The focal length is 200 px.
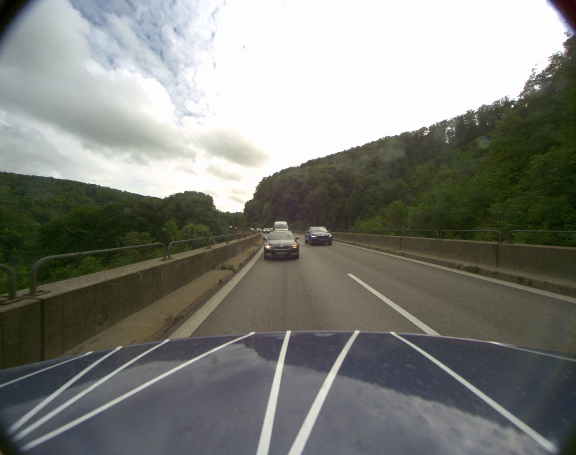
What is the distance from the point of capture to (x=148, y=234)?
33.0m

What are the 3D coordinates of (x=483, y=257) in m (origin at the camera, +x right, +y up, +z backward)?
(6.21, -0.89, -6.45)

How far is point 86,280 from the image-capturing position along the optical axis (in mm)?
56960

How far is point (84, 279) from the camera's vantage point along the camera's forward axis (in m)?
56.1

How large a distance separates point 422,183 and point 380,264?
48.4m

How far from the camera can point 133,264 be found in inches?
1163

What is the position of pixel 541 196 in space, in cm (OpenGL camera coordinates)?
(1604, 210, -1285)

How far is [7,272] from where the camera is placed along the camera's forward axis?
43.6 feet

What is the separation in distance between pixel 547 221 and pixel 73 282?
84328mm

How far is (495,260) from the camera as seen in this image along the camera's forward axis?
6.09 metres

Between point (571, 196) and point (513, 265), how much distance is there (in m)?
12.7

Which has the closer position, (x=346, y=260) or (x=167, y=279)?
(x=167, y=279)

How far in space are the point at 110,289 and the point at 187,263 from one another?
222 centimetres

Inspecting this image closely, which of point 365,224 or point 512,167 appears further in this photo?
point 365,224

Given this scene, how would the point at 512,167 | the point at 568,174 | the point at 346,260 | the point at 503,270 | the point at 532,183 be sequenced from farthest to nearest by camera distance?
the point at 512,167 → the point at 532,183 → the point at 568,174 → the point at 346,260 → the point at 503,270

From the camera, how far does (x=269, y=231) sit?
58090 mm

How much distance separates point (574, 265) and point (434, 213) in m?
22.7

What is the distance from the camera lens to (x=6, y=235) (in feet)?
43.8

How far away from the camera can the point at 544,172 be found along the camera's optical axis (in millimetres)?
11606

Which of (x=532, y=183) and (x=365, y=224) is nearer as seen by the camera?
(x=532, y=183)

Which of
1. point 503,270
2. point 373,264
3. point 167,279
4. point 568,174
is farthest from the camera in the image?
point 568,174

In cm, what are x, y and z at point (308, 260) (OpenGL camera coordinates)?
(102, -158, -1048)

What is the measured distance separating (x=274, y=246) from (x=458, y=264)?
24.1 feet
